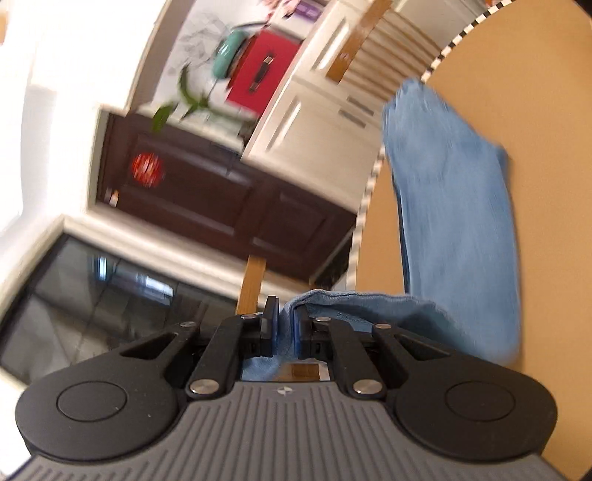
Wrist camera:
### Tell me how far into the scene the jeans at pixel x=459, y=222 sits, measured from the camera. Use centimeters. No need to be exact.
The jeans at pixel x=459, y=222 sits about 30 cm away.

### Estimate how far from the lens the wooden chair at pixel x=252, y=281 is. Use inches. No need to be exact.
The wooden chair at pixel x=252, y=281 sits about 32 in away.

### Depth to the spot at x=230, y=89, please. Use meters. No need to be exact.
1.06 m or so.

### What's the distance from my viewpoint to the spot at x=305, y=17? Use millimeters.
Close to 884 mm.

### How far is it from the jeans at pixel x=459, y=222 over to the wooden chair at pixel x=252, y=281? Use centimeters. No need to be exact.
roughly 63 cm

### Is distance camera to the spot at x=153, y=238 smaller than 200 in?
Yes.

